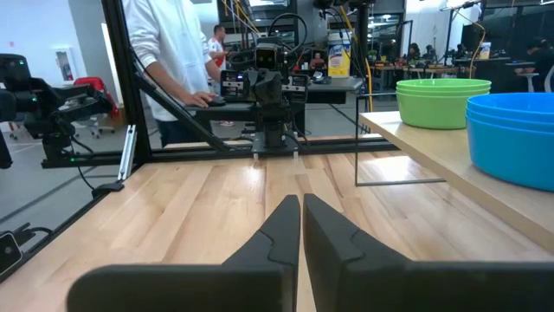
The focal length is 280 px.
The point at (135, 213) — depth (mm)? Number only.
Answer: 498
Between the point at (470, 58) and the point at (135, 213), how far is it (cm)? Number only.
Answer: 507.2
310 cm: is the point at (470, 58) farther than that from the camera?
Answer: yep
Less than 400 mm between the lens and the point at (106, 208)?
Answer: nope
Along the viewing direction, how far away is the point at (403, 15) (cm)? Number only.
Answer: 476.0
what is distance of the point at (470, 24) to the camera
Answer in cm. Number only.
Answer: 422.0
